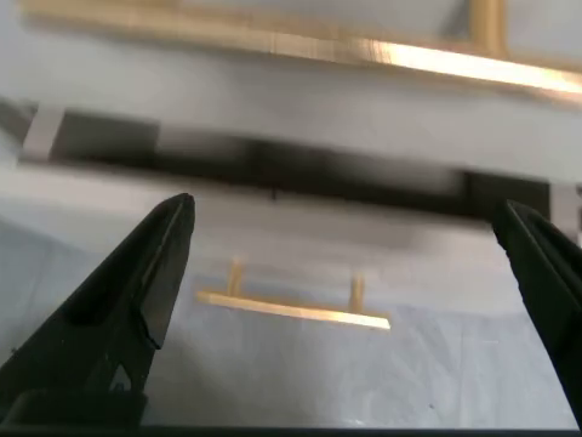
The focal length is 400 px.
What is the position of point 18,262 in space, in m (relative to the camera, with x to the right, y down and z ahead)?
(-0.501, 0.082, 0.766)

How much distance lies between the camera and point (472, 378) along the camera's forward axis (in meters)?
0.688

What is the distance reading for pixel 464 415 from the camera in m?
0.670

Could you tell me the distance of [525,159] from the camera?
0.655ft

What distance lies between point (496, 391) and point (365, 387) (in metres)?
0.235

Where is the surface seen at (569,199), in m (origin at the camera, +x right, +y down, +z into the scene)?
(0.177, -0.012, 0.240)

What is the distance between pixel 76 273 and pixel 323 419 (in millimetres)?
514

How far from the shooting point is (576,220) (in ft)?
0.818

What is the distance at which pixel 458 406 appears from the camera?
67.5 centimetres

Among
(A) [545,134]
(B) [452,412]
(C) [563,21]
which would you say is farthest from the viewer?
(B) [452,412]

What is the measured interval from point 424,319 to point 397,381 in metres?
0.121

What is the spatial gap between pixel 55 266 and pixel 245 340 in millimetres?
380

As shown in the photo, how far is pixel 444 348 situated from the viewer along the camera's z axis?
27.71 inches

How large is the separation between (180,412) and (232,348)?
0.132 m

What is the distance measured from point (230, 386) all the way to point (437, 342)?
14.67 inches

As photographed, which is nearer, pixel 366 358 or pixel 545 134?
pixel 545 134

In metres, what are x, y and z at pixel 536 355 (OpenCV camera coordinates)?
(0.450, 0.251, 0.698)

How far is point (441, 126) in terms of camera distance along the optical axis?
18.3 cm

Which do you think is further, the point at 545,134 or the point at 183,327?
the point at 183,327

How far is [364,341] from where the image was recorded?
0.708 metres

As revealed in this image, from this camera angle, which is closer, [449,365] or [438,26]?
[438,26]

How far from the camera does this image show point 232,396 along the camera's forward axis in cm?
68.3

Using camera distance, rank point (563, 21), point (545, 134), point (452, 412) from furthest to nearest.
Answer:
point (452, 412) > point (545, 134) > point (563, 21)
